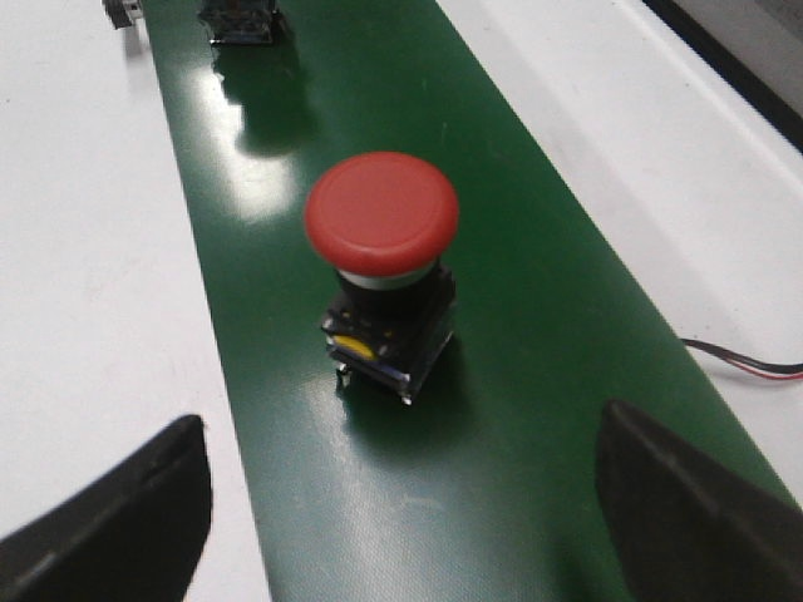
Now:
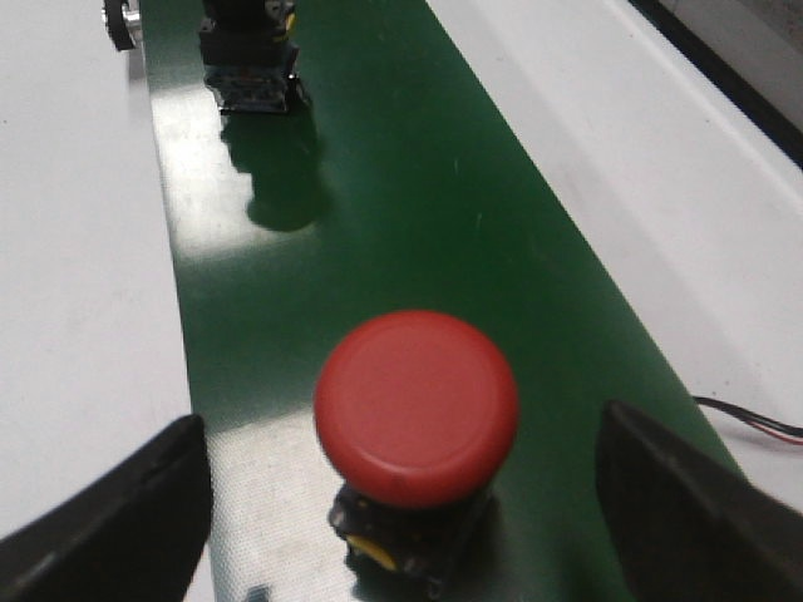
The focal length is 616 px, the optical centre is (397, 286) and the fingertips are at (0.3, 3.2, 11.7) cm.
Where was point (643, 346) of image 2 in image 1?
[632, 295]
